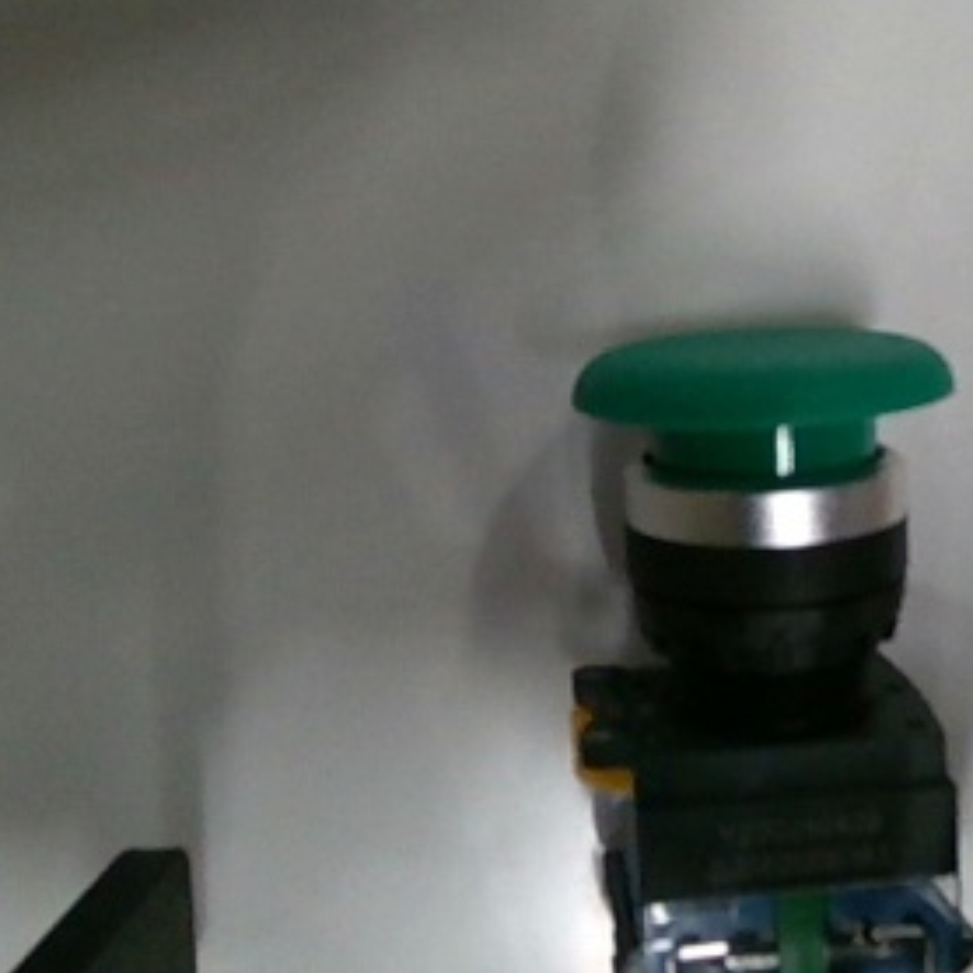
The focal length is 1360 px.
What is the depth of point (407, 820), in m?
0.166
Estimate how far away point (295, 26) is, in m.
0.158
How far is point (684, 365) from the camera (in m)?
0.136
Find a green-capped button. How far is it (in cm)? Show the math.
Pixel: (778, 404)
Edges: (582, 409), (901, 409)
Size in pixels = 901 - 582 = 319 px
Real size ≈ 3.2 cm
Distance = focal length · real size / size in pixels = 1360 · 3.2 / 319 = 13.6 cm
